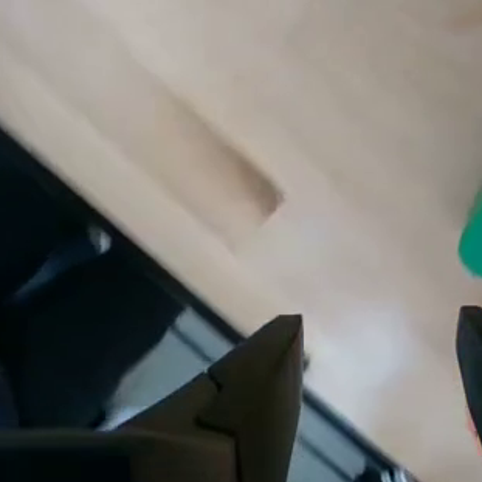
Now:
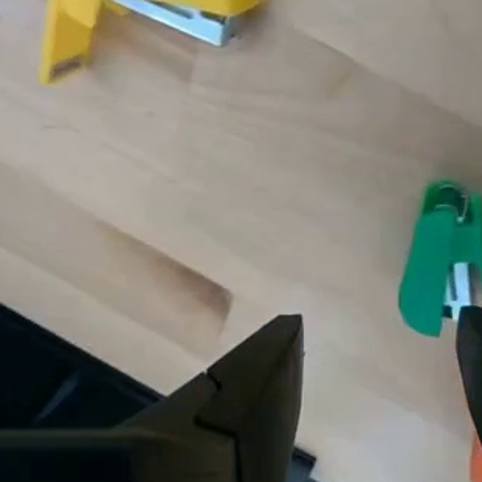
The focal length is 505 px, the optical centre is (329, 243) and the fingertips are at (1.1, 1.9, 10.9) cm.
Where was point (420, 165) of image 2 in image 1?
out of view
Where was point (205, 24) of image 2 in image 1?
out of view
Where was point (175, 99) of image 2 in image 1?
out of view
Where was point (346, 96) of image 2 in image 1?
[476, 32]
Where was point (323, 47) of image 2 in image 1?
out of view
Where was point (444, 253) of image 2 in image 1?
out of view
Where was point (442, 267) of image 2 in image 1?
out of view
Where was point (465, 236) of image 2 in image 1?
out of view
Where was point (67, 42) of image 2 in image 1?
out of view
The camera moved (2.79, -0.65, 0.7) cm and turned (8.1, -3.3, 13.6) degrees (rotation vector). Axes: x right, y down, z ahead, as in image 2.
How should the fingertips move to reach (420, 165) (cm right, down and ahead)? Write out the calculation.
Same point in image 1: out of view, so can't triangulate
Depth ≈ 12.5 cm
Right of the camera = (x - centre x) · depth / focal length = (420 - 329) · 12.5 / 505 = 2.3 cm
Down from the camera = (y - centre y) · depth / focal length = (165 - 243) · 12.5 / 505 = -1.9 cm
From the fingertips = (right, down, depth) - fingertips = (2.3, -1.9, 12.5) - (1.1, 1.9, 10.9) = (1.2, -3.8, 1.6) cm
Would closing now pinch that exact spot? no
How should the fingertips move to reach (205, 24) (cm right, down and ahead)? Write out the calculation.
Same point in image 1: out of view, so can't triangulate
Depth ≈ 10.8 cm
Right of the camera = (x - centre x) · depth / focal length = (205 - 329) · 10.8 / 505 = -2.7 cm
Down from the camera = (y - centre y) · depth / focal length = (24 - 243) · 10.8 / 505 = -4.7 cm
From the fingertips = (right, down, depth) - fingertips = (-2.7, -4.7, 10.8) - (1.1, 1.9, 10.9) = (-3.8, -6.6, -0.1) cm
Would closing now pinch that exact spot? no
